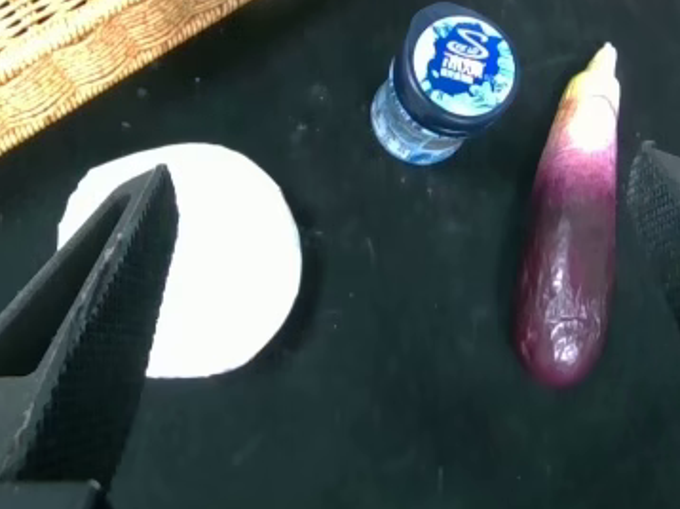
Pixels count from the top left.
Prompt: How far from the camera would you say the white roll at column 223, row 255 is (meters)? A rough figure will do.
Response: 0.27

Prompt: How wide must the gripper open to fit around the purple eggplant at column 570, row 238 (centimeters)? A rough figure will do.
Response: 4

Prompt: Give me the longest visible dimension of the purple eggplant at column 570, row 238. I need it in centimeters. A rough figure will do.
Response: 16

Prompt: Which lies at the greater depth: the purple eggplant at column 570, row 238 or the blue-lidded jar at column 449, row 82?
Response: purple eggplant

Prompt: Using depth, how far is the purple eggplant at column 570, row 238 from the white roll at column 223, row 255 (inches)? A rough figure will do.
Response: 6

